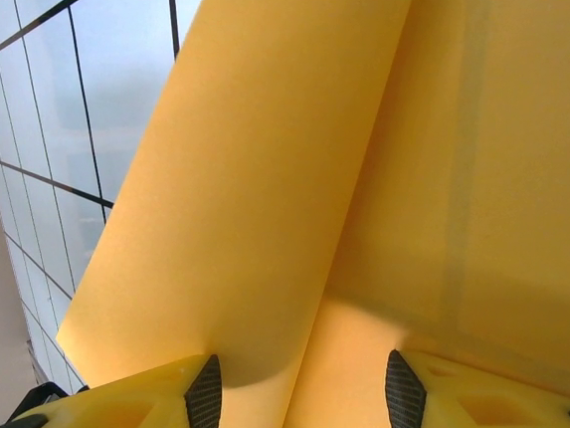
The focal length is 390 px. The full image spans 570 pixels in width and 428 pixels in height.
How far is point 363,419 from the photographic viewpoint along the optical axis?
0.340 ft

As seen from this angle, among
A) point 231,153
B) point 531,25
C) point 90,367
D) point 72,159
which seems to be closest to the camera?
point 531,25

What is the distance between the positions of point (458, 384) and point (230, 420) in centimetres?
6.2

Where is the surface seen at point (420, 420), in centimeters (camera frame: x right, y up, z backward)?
(2.5, -3.8, -7.0)

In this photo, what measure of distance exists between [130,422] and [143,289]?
0.03 metres

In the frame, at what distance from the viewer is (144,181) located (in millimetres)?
93

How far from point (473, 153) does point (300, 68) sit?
36 millimetres

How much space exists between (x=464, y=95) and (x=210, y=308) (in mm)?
69

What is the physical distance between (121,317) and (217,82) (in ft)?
0.20

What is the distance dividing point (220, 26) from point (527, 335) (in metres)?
0.09

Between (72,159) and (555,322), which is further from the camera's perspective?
(72,159)

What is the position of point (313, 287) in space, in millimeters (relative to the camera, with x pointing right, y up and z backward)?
(7, -17, -91)

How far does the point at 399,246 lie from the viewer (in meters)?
0.09

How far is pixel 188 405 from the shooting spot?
0.07 m

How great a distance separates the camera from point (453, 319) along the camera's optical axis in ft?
0.26

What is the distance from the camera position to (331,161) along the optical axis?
0.266ft

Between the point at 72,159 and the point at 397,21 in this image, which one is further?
the point at 72,159

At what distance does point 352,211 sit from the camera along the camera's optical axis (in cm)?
9.3

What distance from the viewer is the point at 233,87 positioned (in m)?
0.08

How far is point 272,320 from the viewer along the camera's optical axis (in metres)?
0.09

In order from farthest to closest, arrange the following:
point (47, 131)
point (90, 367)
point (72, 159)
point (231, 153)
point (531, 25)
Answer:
1. point (47, 131)
2. point (72, 159)
3. point (90, 367)
4. point (231, 153)
5. point (531, 25)

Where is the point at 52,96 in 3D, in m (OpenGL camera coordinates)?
(-0.145, 0.073, -0.249)

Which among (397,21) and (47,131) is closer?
(397,21)
